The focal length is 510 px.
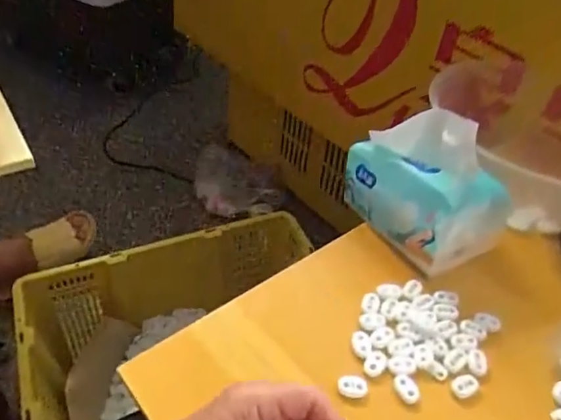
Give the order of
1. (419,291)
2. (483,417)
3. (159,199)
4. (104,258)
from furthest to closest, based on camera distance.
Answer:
(159,199), (104,258), (419,291), (483,417)

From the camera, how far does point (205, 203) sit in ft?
4.235

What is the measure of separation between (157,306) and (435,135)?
549 mm

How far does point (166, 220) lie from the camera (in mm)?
1228

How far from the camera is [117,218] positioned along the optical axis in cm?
122.3

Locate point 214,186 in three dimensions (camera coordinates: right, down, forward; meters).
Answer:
(-0.161, -0.057, 1.249)

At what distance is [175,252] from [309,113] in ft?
1.363

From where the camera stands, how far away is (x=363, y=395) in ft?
1.273

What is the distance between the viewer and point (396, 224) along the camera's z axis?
49.4 centimetres

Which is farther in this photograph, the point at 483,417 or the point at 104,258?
the point at 104,258

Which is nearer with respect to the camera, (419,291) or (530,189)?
(419,291)

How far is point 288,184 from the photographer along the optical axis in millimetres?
1264

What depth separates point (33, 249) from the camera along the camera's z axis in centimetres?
101.7

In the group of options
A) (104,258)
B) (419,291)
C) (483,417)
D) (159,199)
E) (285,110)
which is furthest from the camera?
(159,199)

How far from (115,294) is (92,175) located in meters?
0.413

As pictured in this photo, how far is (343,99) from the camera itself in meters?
0.978

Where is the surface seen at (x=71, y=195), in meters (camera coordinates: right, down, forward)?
(-0.490, -0.035, 1.200)

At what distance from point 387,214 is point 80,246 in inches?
29.89

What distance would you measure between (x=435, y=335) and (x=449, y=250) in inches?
3.29

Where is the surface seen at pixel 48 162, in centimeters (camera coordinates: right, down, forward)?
(-51.2, -10.5, 113.1)

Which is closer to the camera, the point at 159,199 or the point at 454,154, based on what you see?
the point at 454,154

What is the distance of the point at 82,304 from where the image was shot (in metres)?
0.834

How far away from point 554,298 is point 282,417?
353 mm
